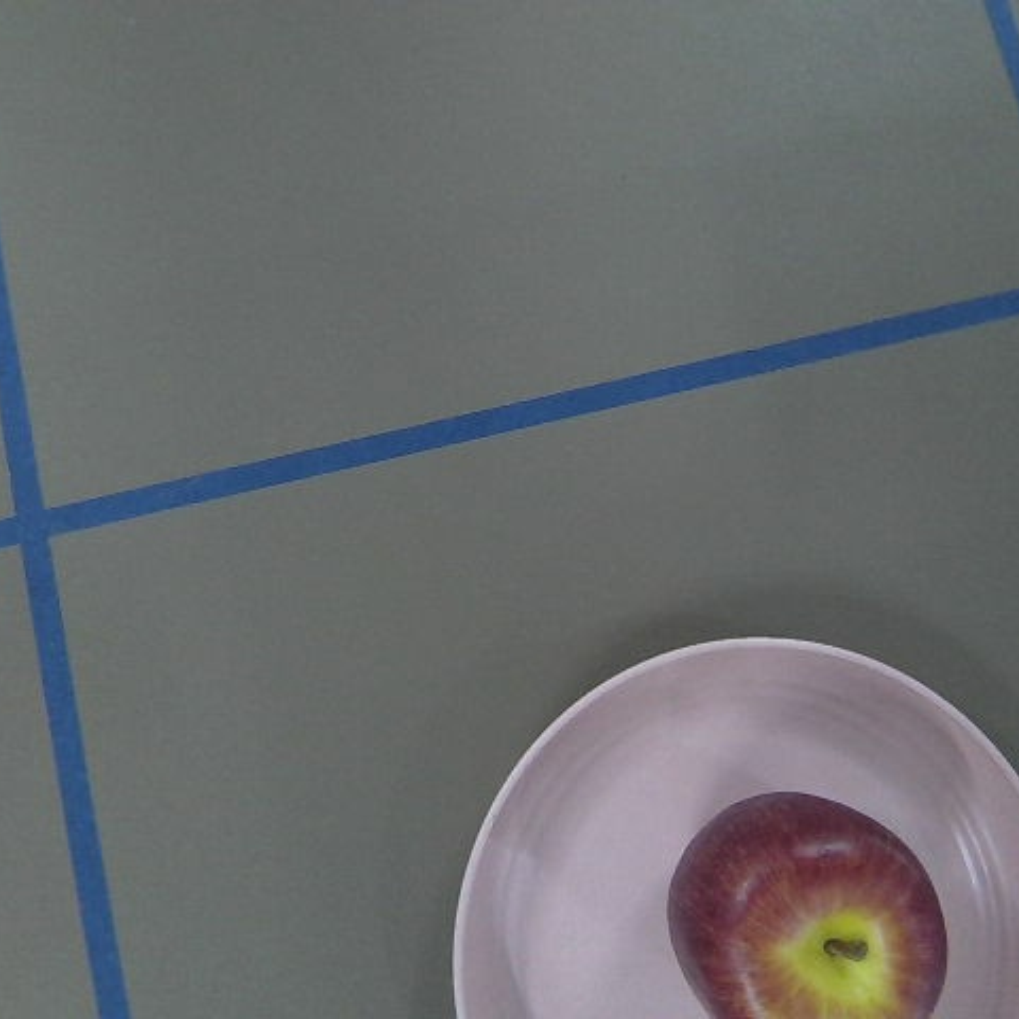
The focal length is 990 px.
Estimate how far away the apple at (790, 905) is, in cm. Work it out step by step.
Physical size ≈ 7.8 cm
Endpoints: (667, 905), (939, 905)
Size in pixels = 939 − 667 = 272 px
Distance from the camera = focal length × physical size ÷ size in pixels = 990 × 7.8 ÷ 272 = 28.4 cm
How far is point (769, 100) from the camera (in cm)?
38.7
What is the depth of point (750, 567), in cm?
36.1
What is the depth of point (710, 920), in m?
0.282
